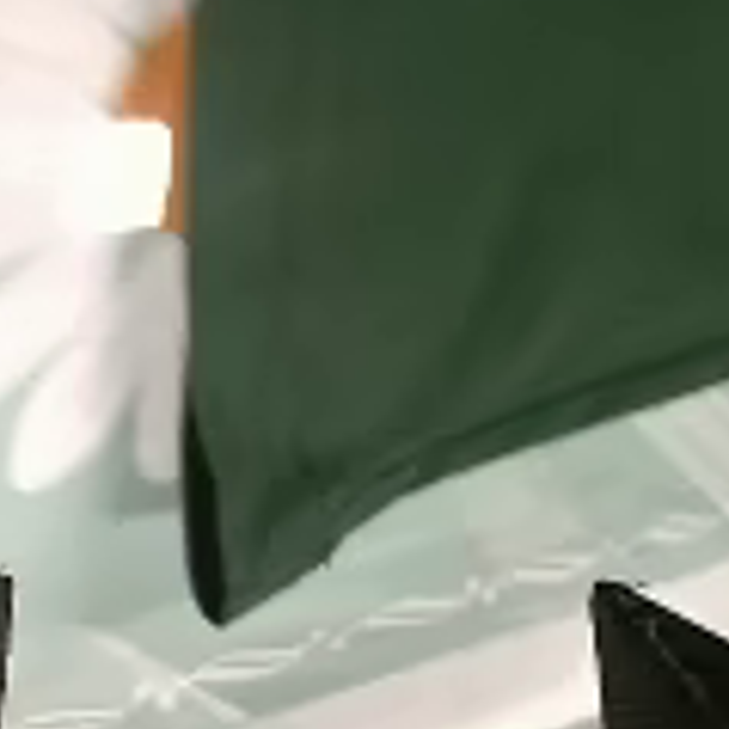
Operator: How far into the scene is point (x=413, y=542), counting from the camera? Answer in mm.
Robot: 268 mm, roughly.
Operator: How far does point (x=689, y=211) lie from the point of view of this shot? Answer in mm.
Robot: Its depth is about 244 mm.
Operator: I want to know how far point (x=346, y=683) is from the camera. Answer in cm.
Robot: The depth is 28.8 cm.
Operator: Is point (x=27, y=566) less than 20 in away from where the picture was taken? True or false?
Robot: True.
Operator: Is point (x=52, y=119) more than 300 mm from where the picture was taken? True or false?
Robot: False.
